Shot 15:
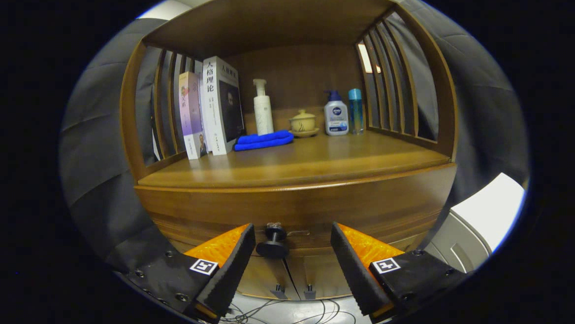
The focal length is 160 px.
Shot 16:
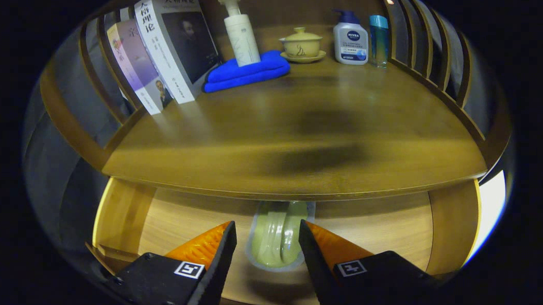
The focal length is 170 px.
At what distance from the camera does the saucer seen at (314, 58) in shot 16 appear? Around 24.5 cm
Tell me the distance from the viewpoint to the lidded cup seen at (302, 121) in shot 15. Around 39.0 cm
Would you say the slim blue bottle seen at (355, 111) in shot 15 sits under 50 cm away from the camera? Yes
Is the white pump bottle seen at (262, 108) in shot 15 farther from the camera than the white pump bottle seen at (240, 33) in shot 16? Yes
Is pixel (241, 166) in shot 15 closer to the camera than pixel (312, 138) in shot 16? No
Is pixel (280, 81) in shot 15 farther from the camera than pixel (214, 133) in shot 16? Yes
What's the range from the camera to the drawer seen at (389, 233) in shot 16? Around 15.3 cm
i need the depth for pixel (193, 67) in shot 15 Around 34.9 cm
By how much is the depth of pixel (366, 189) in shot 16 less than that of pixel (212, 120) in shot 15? 20.6 cm
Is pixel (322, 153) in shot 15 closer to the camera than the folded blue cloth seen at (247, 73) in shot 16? No
